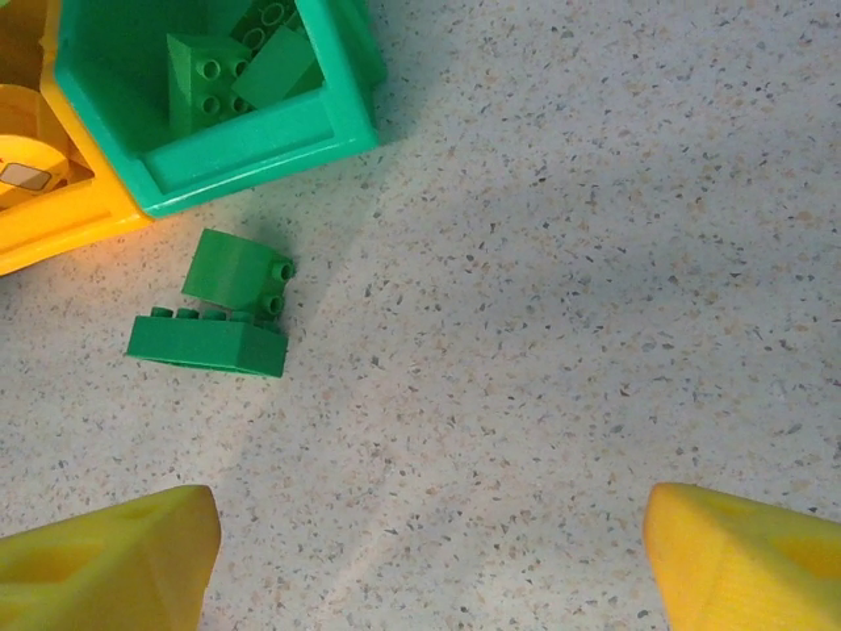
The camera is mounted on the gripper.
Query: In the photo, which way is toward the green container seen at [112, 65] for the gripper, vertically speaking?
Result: Up
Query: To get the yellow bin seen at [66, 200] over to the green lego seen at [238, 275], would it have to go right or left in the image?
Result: Right
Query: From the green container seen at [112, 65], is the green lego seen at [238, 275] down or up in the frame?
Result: Down
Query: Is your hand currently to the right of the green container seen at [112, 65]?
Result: Yes
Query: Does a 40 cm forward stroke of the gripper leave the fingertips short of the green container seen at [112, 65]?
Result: No
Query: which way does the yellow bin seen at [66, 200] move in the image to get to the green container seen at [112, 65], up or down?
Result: Up
